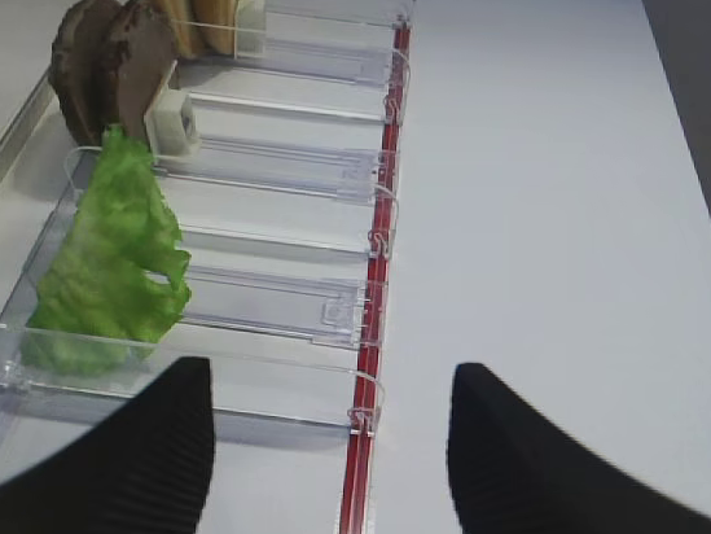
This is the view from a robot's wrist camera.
Less than 5.3 in from the camera: is that where the spot at 91,331 is? (Y/N)
N
Which is nearest the camera out of the spot at 395,275 and the spot at 277,414?
the spot at 277,414
Which of the spot at 402,58 and the spot at 66,434 is at the front, depth-wise?
the spot at 66,434
How far back from the lens is the spot at 487,467 in inches? Roughly is fine.
about 4 in
What's the camera's distance to the spot at 250,524 in inches? Roughly is fine.
about 11 in
Work out how far the spot at 250,524 is from the spot at 487,467. Give it in inches. Roughly is fine.
about 8 in
